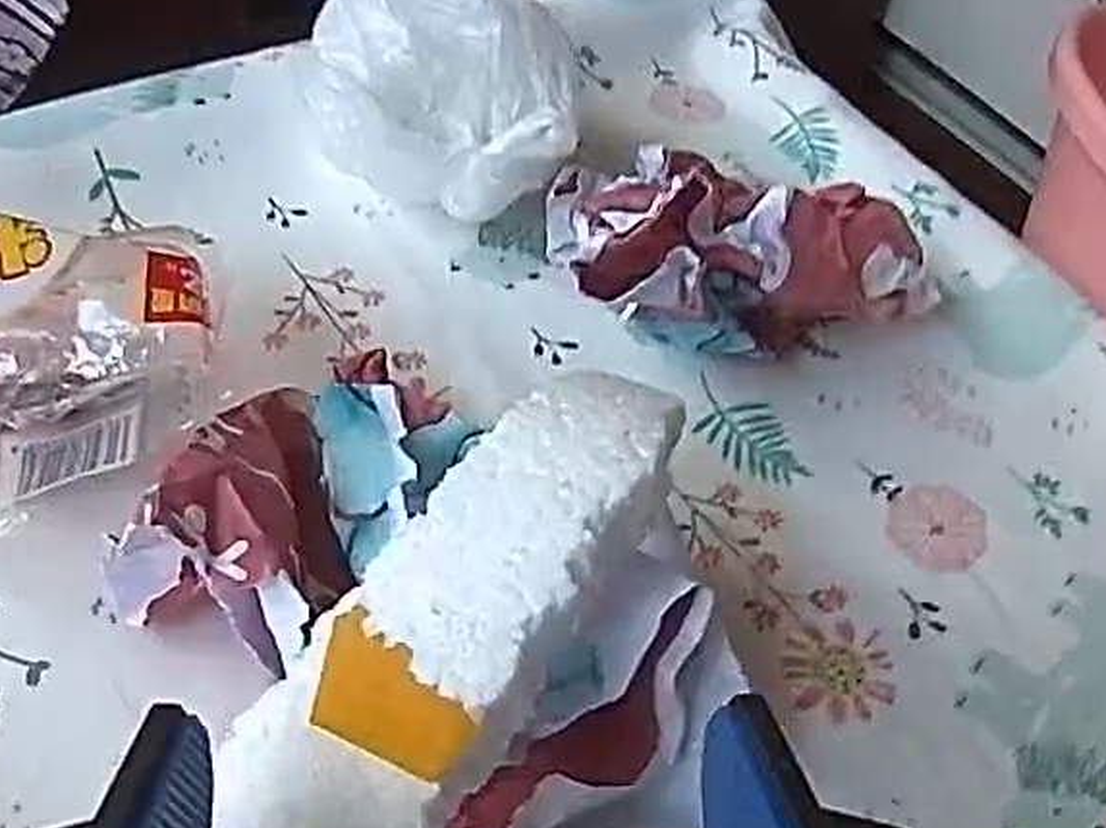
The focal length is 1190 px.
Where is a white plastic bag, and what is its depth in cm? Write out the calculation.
Location: (437, 82)
Opposite edges: (326, 4), (559, 170)
Apparent size = sqrt((559 - 326)**2 + (170 - 4)**2) = 286 px
Actual size ~ 6.1 cm
Depth = focal length * actual size / apparent size = 1190 * 6.1 / 286 = 25.4 cm
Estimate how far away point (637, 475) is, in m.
0.16
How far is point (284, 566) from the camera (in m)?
0.17
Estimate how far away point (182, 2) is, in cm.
86.3
